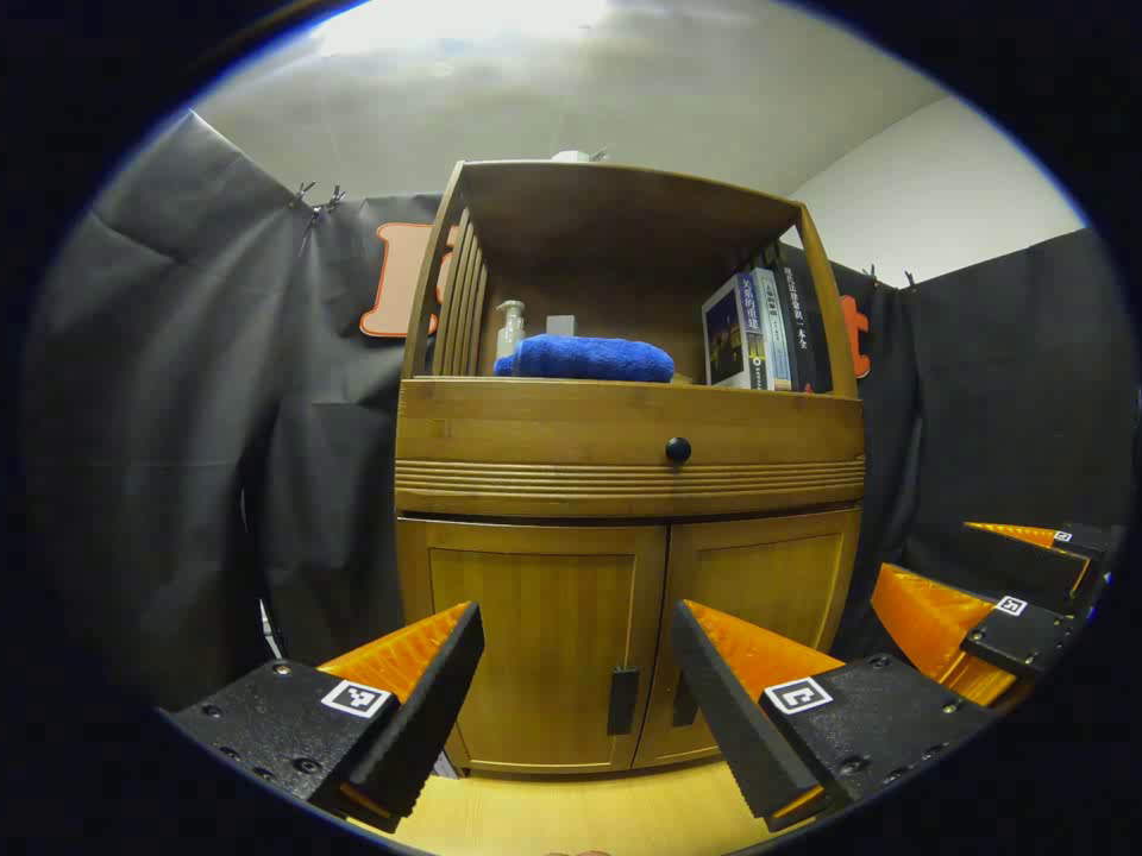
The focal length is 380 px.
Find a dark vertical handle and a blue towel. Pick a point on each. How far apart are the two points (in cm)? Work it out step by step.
Dark vertical handle: at (622, 679), depth ≈ 31.5 cm
Blue towel: at (581, 358), depth ≈ 37.8 cm
Gap in the image plane ≈ 37.8 cm
Depth gap = 37.8 − 31.5 = 6.3 cm
Straight-line distance = √(gap in the image plane² + depth gap²) = √(37.8² + 6.3²) = 38.3 cm
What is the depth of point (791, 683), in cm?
6.7
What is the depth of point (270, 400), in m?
0.53
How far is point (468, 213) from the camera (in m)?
0.53
